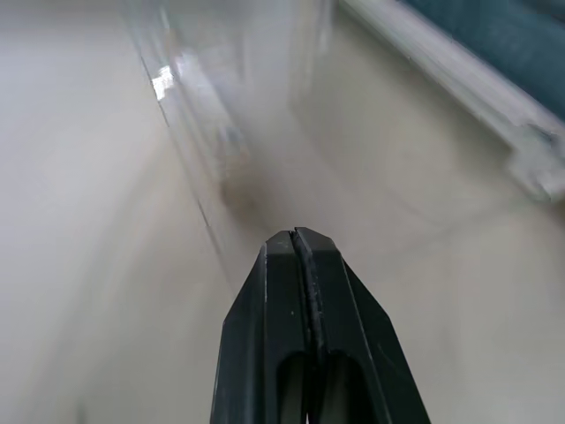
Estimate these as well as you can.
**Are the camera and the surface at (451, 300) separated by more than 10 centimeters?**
yes

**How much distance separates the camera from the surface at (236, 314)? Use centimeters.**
6.7

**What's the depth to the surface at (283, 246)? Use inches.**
3.2

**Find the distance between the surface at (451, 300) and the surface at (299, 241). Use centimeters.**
8.8

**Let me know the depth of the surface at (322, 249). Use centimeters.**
7.6

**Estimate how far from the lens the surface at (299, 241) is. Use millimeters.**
83

